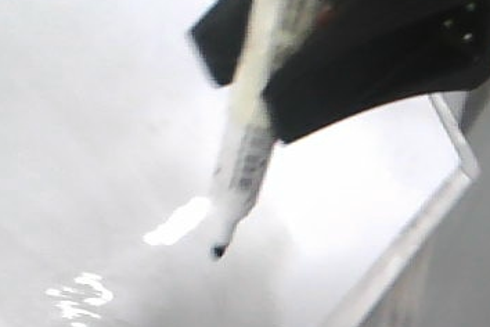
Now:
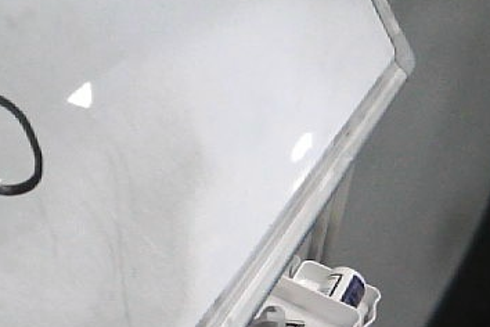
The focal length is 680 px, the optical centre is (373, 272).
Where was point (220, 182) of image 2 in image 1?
[303, 258]
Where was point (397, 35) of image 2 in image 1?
[463, 146]
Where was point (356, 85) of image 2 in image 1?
[424, 186]
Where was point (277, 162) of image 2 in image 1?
[351, 246]
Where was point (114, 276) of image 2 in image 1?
[216, 323]
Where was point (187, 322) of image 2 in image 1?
out of view
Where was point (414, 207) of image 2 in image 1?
out of view
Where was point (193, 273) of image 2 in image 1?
out of view
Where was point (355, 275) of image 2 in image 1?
out of view
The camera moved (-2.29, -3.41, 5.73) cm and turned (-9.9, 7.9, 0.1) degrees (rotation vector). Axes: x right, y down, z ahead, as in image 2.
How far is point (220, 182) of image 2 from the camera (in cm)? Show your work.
Same point in image 1: (303, 258)
Lens distortion: small
With the camera's turn undone = (303, 258) rotated by (9.9, -7.9, -0.1) degrees = (204, 137)
Disparity in y = 137 − 182 = -45 px
Pixels from centre = 137 − 272 = -135 px
Depth = (focal length × move down − pixels from centre × move ahead) / disparity = (680 × (-3.41) − (-135) × 5.73) / (-45) = (-2318.8 − (-773.55)) / (-45) = -1545.25 / (-45) = 34.3 cm
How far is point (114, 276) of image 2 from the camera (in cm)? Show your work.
Same point in image 1: (216, 323)
Lens distortion: small
With the camera's turn undone = (216, 323) rotated by (9.9, -7.9, -0.1) degrees = (113, 205)
Disparity in y = 205 − 276 = -71 px
Pixels from centre = 205 − 272 = -67 px
Depth = (focal length × move down − pixels from centre × move ahead) / disparity = (680 × (-3.41) − (-67) × 5.73) / (-71) = (-2318.8 − (-383.91)) / (-71) = -1934.89 / (-71) = 27.3 cm
